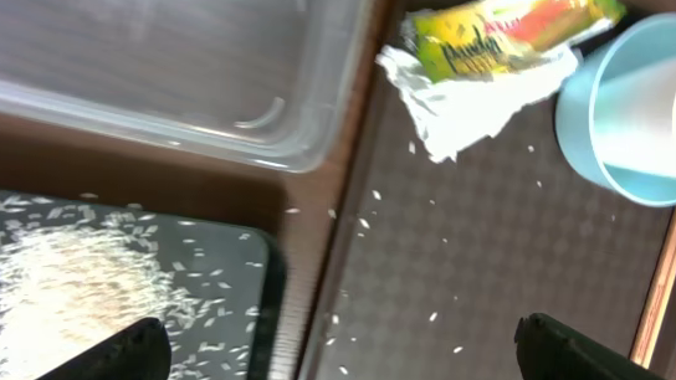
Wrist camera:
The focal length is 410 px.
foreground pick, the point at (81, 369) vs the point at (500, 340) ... the point at (81, 369)
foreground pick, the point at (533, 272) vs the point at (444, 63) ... the point at (444, 63)
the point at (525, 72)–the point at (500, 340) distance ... 19.4 centimeters
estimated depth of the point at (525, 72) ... 24.8 centimeters
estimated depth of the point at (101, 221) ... 23.6 centimeters
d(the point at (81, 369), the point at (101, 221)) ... 19.1 centimeters
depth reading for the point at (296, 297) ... 26.7 centimeters
